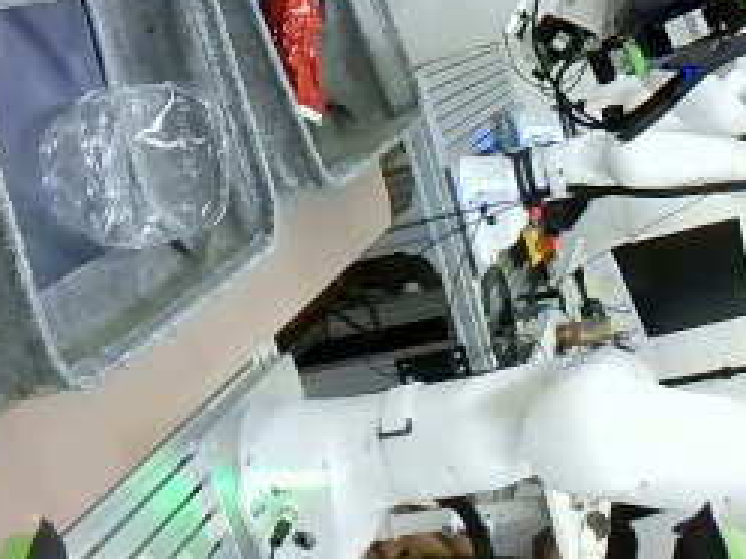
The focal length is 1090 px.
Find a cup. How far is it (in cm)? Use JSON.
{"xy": [133, 166], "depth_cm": 65.9}
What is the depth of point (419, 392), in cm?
101.9
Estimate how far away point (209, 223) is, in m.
0.71
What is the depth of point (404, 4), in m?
3.71
